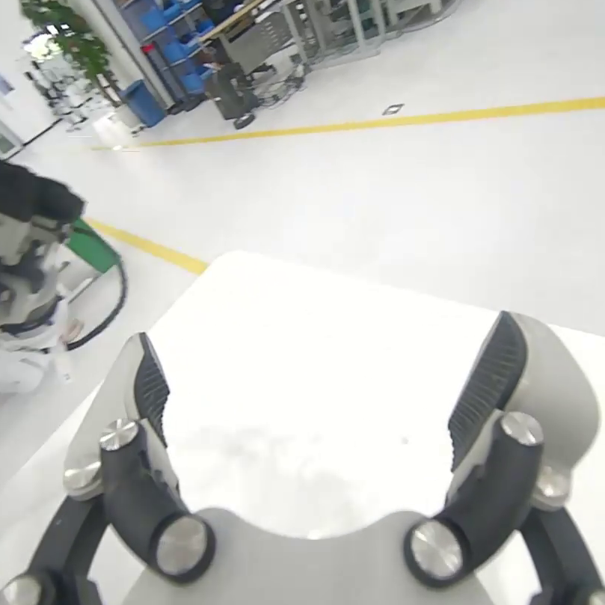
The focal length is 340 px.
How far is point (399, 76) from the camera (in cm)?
262.6
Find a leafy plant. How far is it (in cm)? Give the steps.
Location: (45, 8)
Edges: (61, 49), (87, 22)
Size in pixels = √((87 - 61)² + (49 - 22)²) = 37 px
Actual size ≈ 53.9 cm
Distance = focal length · actual size / size in pixels = 340 · 53.9 / 37 = 495.3 cm
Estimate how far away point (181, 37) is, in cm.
459.3
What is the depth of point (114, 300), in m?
2.352
